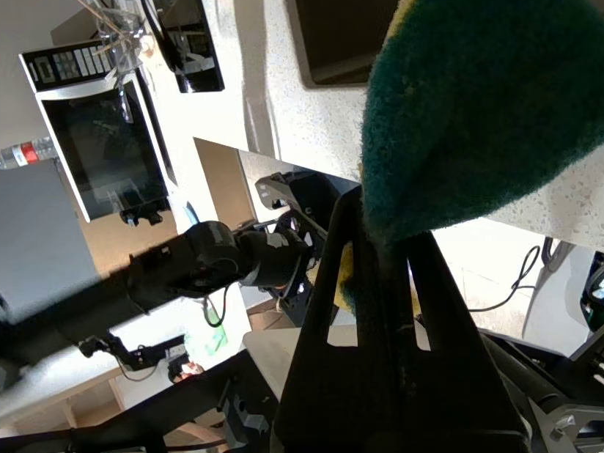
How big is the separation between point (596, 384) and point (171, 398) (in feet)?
2.397

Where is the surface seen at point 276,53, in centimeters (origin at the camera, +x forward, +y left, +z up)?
(57.9, 3.0, 21.1)

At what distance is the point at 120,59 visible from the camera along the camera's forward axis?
1259mm

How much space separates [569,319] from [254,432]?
964 mm

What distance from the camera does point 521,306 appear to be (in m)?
1.225

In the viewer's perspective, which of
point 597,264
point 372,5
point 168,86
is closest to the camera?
point 372,5

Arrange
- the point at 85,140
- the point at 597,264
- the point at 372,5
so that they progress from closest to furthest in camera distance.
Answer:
the point at 372,5, the point at 597,264, the point at 85,140

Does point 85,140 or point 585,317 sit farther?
point 85,140

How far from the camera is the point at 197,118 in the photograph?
1.031 meters

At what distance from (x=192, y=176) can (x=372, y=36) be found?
90.7 centimetres

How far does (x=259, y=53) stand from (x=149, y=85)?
0.852 metres

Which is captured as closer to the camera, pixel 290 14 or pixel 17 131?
pixel 290 14

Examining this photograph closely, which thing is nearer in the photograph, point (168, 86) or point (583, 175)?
point (583, 175)

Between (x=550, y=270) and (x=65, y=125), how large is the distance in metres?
1.313

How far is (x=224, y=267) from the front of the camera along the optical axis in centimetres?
65.2

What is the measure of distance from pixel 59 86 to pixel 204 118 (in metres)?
0.557

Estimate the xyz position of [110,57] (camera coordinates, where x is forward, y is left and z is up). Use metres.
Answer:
(1.278, 0.505, 0.447)

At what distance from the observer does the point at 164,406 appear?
0.381m

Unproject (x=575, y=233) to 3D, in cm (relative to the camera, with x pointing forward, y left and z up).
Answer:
(28.2, -17.0, -0.4)

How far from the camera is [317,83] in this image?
0.550 m

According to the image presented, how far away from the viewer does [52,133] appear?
4.342 feet

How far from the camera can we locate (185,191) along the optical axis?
4.851ft

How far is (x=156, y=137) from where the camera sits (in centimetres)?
146.6
